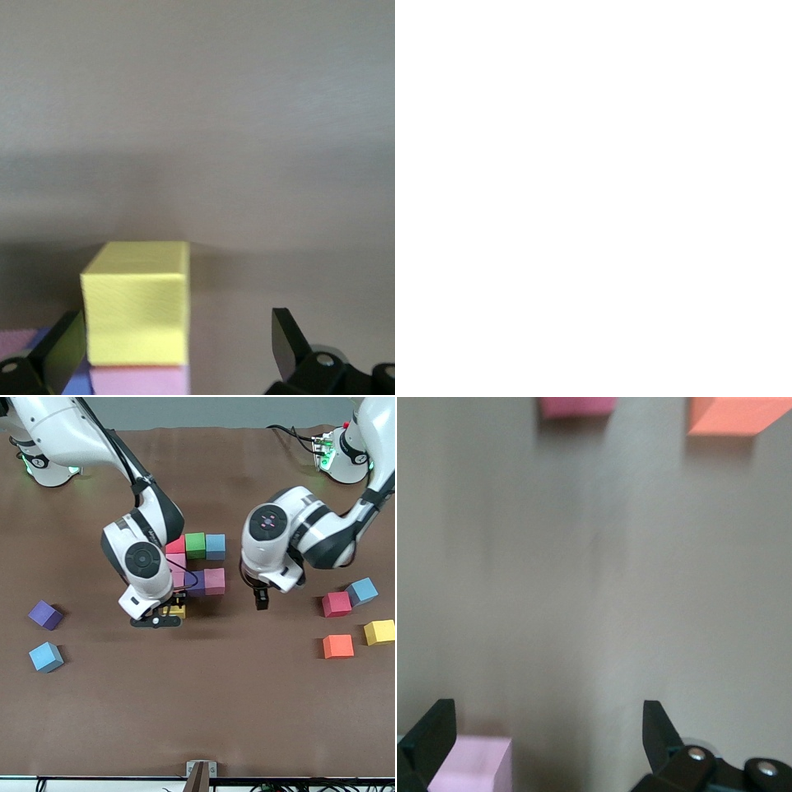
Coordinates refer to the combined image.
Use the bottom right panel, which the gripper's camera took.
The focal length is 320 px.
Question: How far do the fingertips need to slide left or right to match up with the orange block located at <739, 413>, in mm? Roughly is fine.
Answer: Right: 142 mm

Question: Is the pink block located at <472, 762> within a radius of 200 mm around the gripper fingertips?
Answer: Yes

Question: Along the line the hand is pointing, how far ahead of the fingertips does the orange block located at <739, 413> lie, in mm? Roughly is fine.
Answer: About 98 mm

